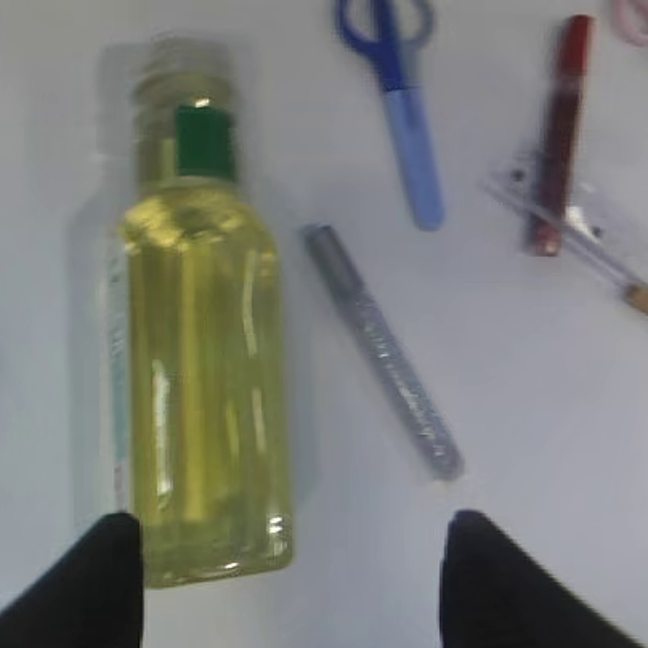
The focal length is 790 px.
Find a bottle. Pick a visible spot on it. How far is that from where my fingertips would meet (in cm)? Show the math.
Where the fingertips would meet: pixel (294, 566), depth ≈ 12.0 cm
Bottle: pixel (198, 371), depth ≈ 27.5 cm
Forward = object depth - fingertip depth = 27.5 - 12.0 = 15.5 cm
Right of the fingertips ≈ -3.1 cm
Down from the fingertips ≈ -2.7 cm
Distance = sqrt(forward^2 + right^2 + down^2) = sqrt(15.5^2 + (-3.1)^2 + (-2.7)^2) = 16.0 cm
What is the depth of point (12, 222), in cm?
31.8
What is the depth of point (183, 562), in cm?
26.6
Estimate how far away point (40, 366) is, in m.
0.31
